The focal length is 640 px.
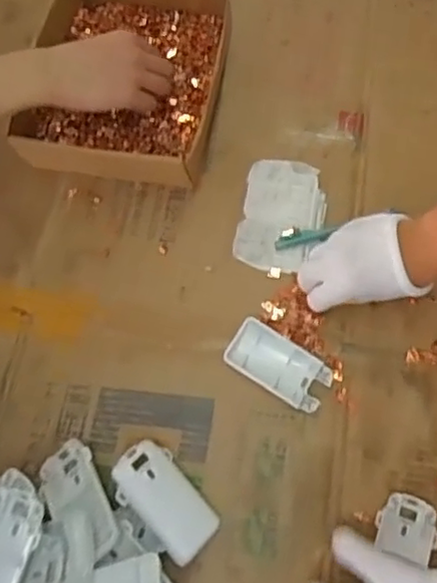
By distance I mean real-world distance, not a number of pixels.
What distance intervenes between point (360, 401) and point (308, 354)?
0.203ft

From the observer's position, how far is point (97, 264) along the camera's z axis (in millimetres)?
645

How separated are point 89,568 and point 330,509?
191mm

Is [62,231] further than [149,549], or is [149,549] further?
[62,231]

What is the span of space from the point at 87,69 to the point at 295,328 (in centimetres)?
30.6

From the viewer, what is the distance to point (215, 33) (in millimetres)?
656

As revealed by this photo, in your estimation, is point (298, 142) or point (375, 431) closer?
point (375, 431)

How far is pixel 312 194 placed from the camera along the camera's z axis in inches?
25.04

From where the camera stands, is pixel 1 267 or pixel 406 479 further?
pixel 1 267

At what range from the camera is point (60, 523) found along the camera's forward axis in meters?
0.559

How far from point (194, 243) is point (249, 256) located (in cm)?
5.5

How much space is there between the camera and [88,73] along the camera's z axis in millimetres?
587

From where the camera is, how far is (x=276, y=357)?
60.0cm

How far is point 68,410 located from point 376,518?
0.915 feet

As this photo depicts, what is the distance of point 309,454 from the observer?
0.591m

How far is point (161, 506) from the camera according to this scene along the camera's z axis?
1.873ft

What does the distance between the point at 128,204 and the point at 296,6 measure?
11.56 inches

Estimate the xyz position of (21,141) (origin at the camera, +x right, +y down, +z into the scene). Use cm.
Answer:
(-18.0, -14.1, 61.3)

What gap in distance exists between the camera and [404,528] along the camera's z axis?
566mm

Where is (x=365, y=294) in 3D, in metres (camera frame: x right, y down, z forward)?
(0.126, 0.002, 0.546)

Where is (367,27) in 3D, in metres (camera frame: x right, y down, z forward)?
(0.167, -0.297, 0.670)
